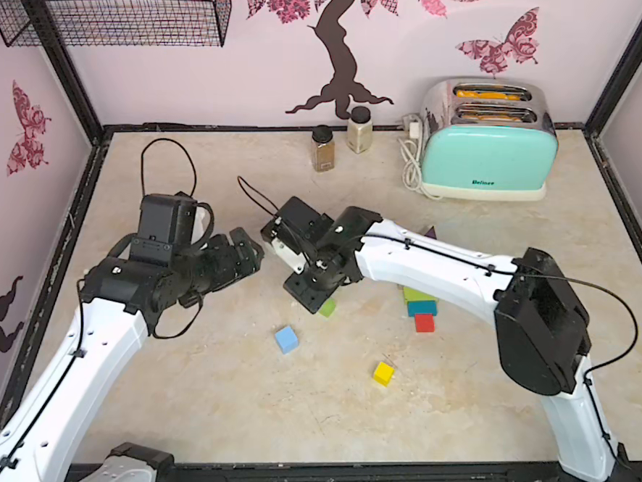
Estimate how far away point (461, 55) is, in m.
1.139
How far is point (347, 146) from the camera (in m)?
1.201
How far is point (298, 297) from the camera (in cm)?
78.9
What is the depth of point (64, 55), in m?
1.084
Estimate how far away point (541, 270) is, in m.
0.528
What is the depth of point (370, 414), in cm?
83.8
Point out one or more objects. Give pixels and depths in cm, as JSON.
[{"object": "small yellow cube block", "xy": [385, 373], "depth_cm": 85.7}, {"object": "white toaster power cord", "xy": [412, 154], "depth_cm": 107.8}, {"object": "pale spice jar", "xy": [360, 125], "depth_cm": 113.4}, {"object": "brown spice jar", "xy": [324, 156], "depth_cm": 112.7}, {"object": "mint green toaster", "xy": [495, 138], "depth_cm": 100.2}]
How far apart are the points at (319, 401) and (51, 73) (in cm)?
84.6
